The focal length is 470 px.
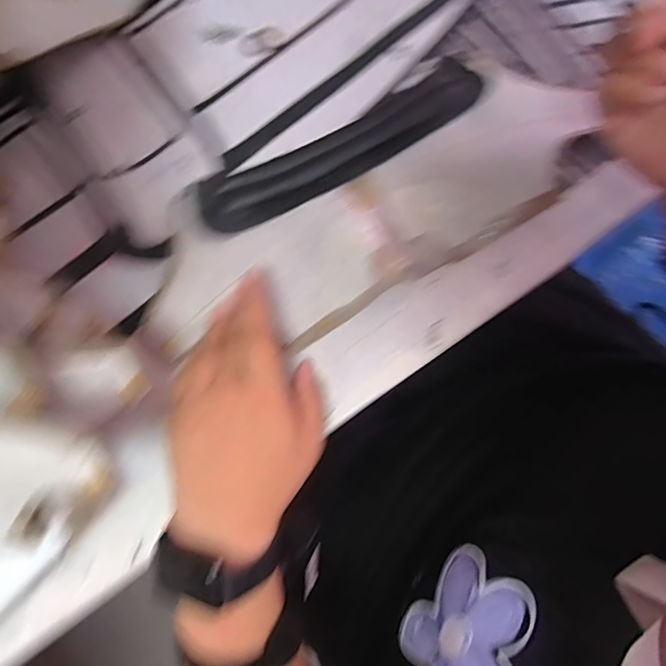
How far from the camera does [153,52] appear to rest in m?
0.363

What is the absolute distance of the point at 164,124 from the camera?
1.158ft

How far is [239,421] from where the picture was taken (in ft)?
0.881

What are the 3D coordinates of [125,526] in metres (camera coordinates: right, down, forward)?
(-0.143, 0.133, 0.322)

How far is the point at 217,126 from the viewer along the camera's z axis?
353 millimetres

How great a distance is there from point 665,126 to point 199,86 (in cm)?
31.0

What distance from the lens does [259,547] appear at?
0.250 metres

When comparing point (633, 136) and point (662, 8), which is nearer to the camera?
point (662, 8)

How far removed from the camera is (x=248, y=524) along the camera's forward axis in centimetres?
25.3

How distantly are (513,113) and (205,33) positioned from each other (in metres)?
0.243

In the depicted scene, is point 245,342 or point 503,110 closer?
point 245,342

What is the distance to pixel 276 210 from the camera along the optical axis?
332 mm

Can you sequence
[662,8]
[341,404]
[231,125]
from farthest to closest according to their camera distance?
[231,125] > [341,404] > [662,8]

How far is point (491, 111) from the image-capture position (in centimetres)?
33.1

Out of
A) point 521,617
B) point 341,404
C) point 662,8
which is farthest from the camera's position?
point 341,404

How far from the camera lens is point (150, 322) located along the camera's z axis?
322 millimetres

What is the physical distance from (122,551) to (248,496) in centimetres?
12.2

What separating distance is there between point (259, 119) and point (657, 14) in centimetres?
25.2

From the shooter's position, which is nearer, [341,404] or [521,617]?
[521,617]

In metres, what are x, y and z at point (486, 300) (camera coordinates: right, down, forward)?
(0.108, -0.023, 0.328)

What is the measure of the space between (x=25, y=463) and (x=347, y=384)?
187 mm

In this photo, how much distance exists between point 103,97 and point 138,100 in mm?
27

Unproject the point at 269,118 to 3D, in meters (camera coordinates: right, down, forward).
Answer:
(-0.049, -0.166, 0.361)
